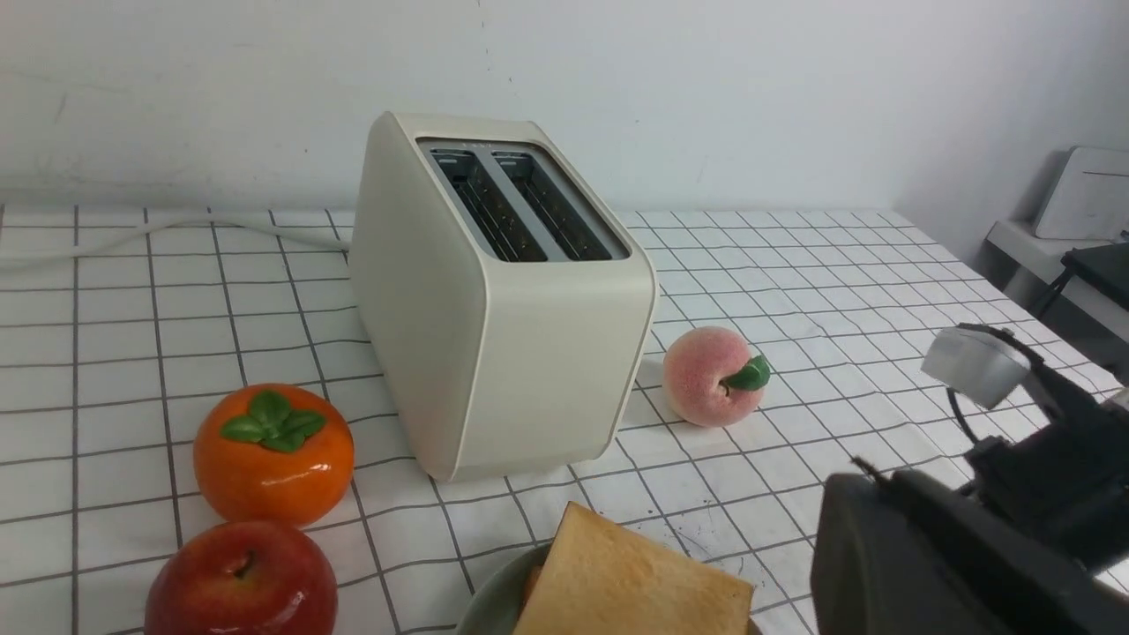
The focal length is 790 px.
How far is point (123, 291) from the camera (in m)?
0.56
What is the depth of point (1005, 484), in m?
0.35
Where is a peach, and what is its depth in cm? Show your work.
Pixel: (710, 376)
Edges: (675, 341), (749, 415)
Apparent size = sqrt((749 - 675)**2 + (415 - 341)**2) = 105 px
Real size ~ 7.6 cm
Depth = focal length * real size / apparent size = 790 * 7.6 / 105 = 57.2 cm
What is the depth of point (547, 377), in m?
0.44
